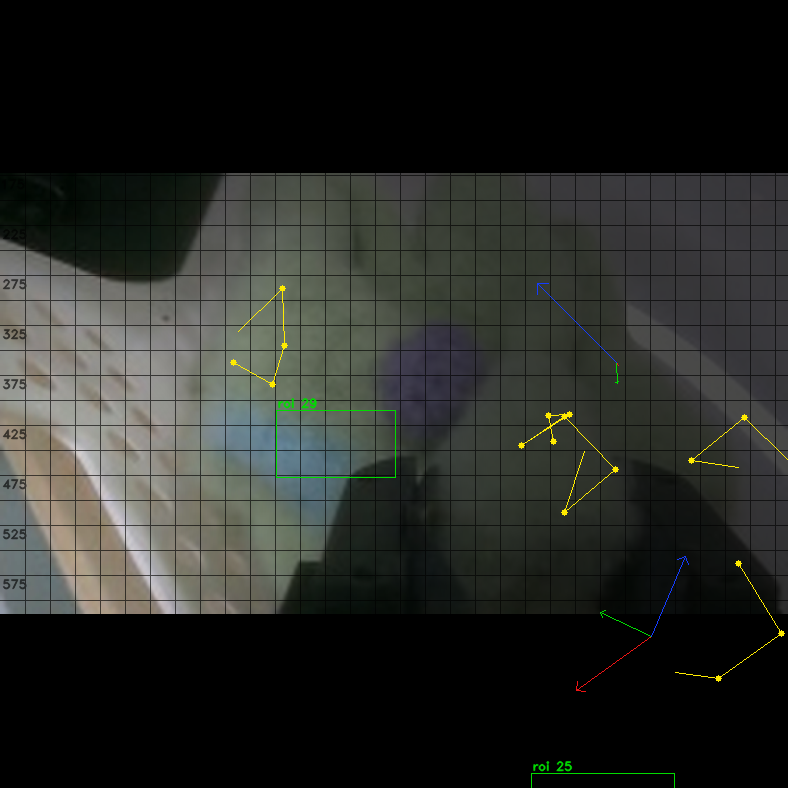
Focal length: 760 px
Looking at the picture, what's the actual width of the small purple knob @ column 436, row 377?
1.4 centimeters

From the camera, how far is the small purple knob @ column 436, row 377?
9.6 centimeters

